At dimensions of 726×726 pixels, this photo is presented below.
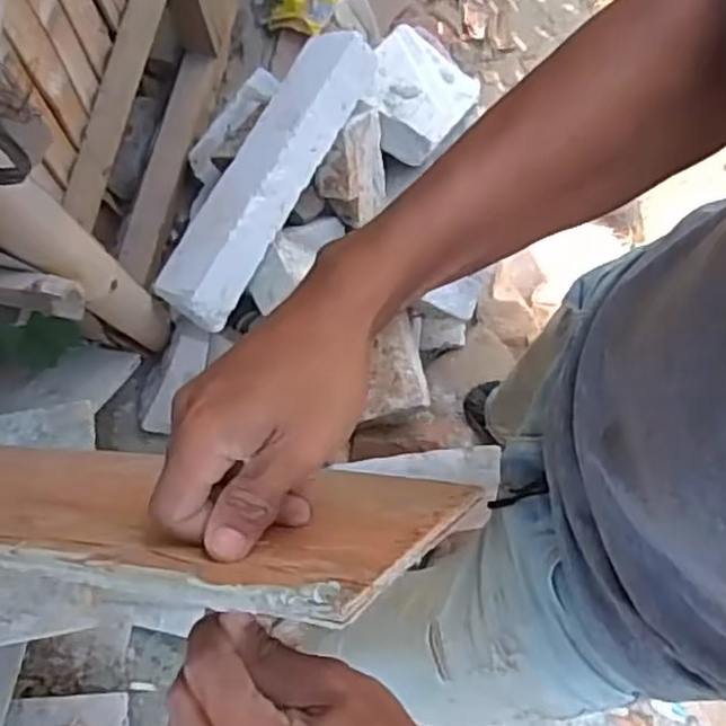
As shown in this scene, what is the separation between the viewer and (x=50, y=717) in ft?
3.25

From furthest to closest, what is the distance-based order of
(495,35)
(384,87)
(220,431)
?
(495,35)
(384,87)
(220,431)

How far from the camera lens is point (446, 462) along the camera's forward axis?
1.11 meters

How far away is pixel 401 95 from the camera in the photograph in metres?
1.32

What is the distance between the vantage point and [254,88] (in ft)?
4.39

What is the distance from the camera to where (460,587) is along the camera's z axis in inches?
24.74

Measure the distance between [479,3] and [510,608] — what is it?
147.3 cm

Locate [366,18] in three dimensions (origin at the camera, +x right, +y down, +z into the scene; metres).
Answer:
(0.008, -0.726, 1.600)

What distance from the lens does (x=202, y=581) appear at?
1.024 ft

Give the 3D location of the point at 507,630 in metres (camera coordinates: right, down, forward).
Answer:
(0.108, 0.200, 0.568)

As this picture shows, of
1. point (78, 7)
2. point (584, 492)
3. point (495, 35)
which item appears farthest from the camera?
point (495, 35)

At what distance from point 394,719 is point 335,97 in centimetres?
100.6

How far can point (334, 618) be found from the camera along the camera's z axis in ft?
0.96

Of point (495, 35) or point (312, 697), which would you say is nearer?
point (312, 697)

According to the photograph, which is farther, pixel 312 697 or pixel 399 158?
pixel 399 158

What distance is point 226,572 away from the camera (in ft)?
1.09

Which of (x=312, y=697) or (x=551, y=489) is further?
(x=551, y=489)

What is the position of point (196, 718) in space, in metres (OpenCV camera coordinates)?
(-0.072, 0.154, 0.328)

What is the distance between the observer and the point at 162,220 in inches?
52.43

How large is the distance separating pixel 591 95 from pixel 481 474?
0.80 metres

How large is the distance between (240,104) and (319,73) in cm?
22.7

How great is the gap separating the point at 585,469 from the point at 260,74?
3.647 feet

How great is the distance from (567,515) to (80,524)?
301 millimetres
